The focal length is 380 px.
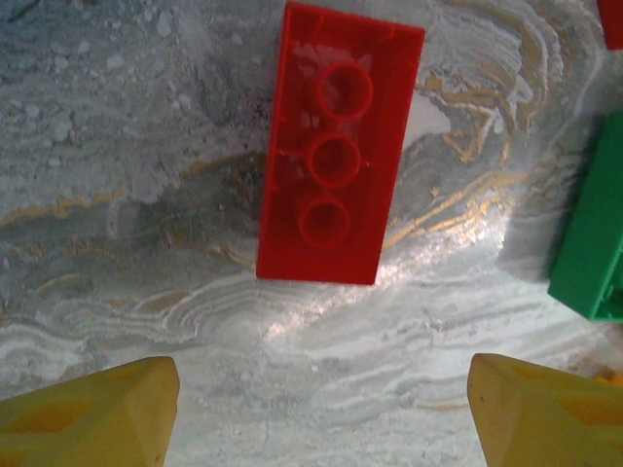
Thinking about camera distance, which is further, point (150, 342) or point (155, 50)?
point (150, 342)

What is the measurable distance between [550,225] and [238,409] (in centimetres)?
12.9

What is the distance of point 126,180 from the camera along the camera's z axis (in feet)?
0.348

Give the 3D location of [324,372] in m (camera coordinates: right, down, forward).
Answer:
(0.003, 0.050, 0.138)

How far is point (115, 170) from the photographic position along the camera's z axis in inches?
4.13

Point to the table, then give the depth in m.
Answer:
[118,214], 0.109 m

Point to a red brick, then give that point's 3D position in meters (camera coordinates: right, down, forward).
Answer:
(339, 141), at (0.006, -0.023, 0.093)

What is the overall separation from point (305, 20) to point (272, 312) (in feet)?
0.281

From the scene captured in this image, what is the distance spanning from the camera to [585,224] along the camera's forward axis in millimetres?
124

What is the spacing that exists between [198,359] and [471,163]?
0.110 m

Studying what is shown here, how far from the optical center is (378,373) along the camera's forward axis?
5.58 inches

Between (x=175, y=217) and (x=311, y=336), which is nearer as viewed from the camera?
(x=175, y=217)

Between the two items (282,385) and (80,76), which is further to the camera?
(282,385)

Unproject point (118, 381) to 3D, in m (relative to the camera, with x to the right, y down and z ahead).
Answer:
(-0.040, 0.030, 0.077)

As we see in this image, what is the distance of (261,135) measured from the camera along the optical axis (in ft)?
0.356

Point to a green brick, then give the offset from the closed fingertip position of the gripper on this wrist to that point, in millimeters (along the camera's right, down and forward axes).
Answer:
(595, 243), offset (87, -32, 27)

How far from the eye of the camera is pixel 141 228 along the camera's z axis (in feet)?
0.364

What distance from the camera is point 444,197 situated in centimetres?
12.4

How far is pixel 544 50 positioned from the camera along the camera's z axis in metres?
0.114

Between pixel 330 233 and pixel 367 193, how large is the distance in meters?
0.014
